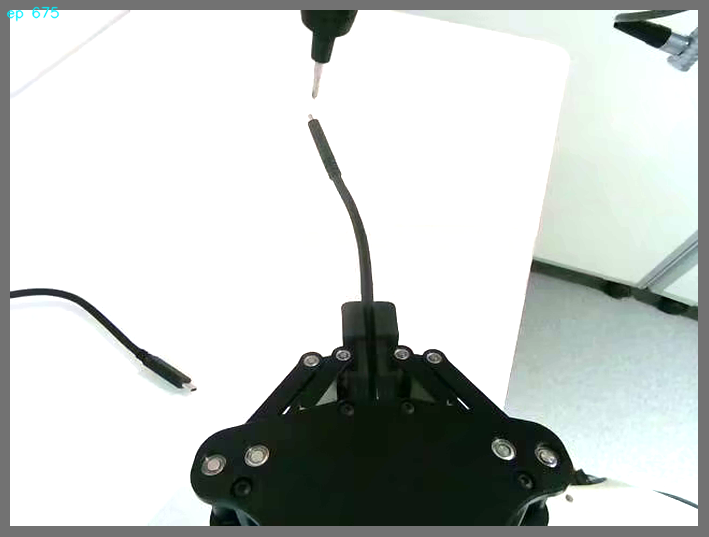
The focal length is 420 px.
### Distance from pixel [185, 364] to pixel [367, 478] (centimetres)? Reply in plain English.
The distance of pixel [367, 478] from pixel [185, 364] is about 19.1 cm.

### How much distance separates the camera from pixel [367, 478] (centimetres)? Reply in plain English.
In this image, the depth of pixel [367, 478] is roughly 9.6 cm.

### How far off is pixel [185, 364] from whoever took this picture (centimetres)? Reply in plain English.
In camera coordinates, pixel [185, 364] has a depth of 25.6 cm.

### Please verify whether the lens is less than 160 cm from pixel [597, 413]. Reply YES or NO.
YES.

